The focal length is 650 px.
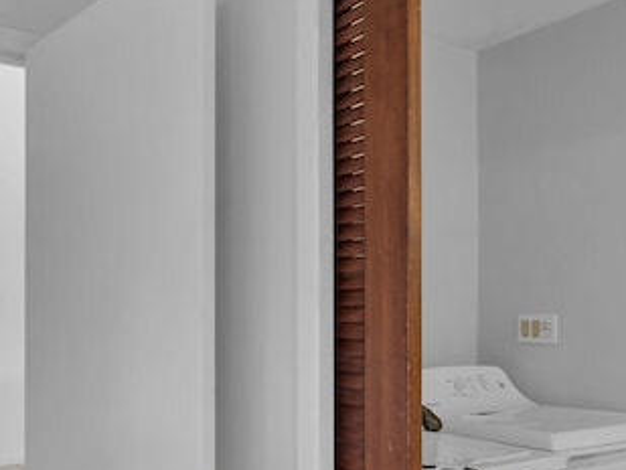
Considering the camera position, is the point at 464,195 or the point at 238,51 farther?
the point at 464,195

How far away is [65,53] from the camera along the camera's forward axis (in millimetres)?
1654

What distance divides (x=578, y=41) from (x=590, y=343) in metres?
1.14

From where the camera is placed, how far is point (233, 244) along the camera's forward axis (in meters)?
1.48

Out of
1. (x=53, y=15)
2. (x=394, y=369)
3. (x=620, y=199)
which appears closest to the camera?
(x=394, y=369)

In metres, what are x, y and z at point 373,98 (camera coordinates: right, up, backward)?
(0.10, 0.24, -1.23)

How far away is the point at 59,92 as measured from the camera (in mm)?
1667

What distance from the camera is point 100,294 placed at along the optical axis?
149 centimetres

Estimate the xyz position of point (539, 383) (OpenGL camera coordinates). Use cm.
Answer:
(85, -58, -266)

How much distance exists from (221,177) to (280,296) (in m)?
0.34

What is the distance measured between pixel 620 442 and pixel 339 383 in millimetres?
1184

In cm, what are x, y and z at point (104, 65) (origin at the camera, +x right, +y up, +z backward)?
(-49, 40, -153)

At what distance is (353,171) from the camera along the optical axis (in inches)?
51.4

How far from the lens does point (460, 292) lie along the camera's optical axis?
2.84 meters

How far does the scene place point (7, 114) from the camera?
5.71 metres

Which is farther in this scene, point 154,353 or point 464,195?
point 464,195

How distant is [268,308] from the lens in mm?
1377

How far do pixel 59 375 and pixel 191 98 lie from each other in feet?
2.68

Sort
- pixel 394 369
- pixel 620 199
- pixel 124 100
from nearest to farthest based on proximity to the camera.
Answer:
pixel 394 369
pixel 124 100
pixel 620 199

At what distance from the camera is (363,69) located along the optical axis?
1282 mm

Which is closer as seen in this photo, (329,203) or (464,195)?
(329,203)

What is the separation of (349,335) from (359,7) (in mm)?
619

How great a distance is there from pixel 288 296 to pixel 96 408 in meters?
0.56
